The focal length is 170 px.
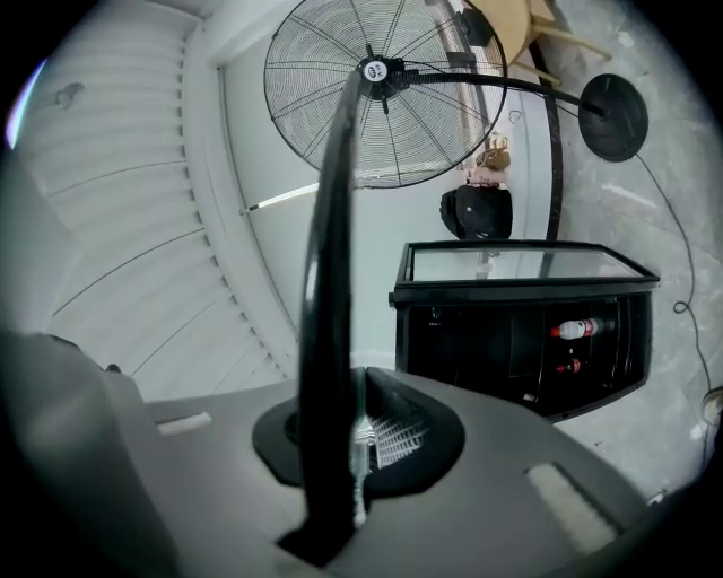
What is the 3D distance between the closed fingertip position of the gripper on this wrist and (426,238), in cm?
125.0

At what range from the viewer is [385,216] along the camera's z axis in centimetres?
119.3

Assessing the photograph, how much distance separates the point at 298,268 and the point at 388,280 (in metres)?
0.884

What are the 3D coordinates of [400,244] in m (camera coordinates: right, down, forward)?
(0.280, -0.301, 1.263)

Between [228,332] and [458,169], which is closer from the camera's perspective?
[458,169]

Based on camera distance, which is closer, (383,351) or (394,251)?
(394,251)

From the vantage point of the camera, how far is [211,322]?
1369 mm

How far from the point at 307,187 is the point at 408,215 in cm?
81.9

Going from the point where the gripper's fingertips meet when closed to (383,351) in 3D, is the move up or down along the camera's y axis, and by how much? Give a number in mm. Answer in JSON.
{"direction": "down", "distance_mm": 730}

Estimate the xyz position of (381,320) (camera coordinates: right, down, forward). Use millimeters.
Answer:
(174, 360, 1662)

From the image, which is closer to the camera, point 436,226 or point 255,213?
point 436,226

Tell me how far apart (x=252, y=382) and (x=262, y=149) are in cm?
253.1

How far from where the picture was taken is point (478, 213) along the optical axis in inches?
33.69

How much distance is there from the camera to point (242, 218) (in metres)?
1.472

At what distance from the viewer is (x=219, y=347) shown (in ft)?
4.630

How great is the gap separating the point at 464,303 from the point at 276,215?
64.15 inches

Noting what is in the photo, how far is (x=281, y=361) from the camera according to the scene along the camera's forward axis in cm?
213.2

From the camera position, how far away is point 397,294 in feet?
1.252

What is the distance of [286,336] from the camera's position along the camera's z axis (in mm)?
2091

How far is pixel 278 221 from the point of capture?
143.7 cm

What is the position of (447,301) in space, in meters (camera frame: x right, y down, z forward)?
(0.187, 0.041, 0.355)

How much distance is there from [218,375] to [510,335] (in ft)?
7.746

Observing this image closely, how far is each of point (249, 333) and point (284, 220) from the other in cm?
142.6

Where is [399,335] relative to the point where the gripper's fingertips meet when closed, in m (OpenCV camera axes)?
(0.098, 0.081, 0.314)

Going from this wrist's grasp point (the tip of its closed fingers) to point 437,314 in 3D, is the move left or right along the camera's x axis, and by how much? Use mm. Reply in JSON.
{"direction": "right", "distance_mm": 214}
